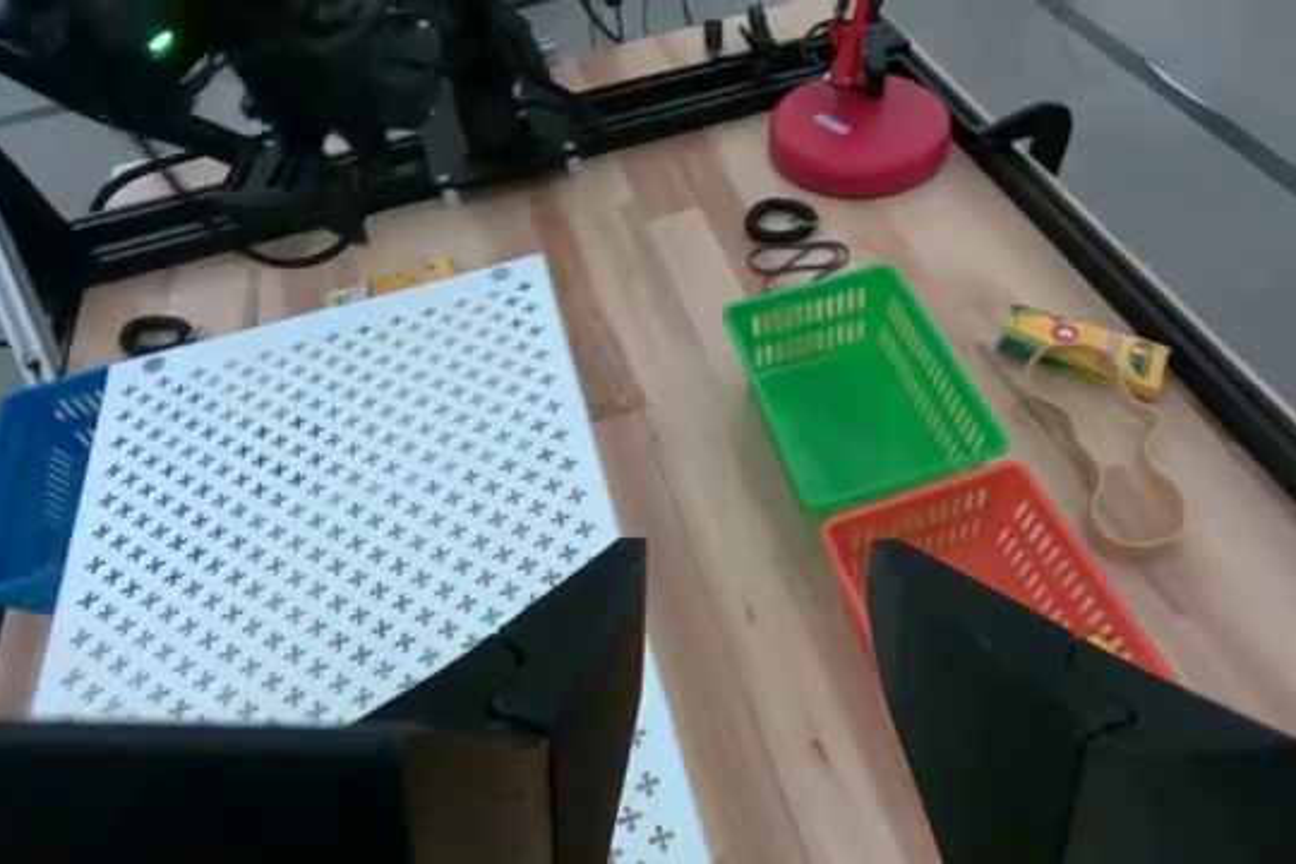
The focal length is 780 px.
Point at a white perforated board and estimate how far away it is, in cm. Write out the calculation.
Pixel: (344, 493)
Edge pixels: (61, 588), (594, 447)
Apparent span = sqrt((594 - 61)^2 + (588 - 447)^2) = 551 px
Real span: about 21.5 cm
Distance from the camera = focal length * real span / apparent span = 780 * 21.5 / 551 = 30.4 cm
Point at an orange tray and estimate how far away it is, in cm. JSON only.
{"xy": [980, 519], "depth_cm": 41.4}
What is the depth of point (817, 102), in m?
0.654
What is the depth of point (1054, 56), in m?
2.313
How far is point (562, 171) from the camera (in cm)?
67.3
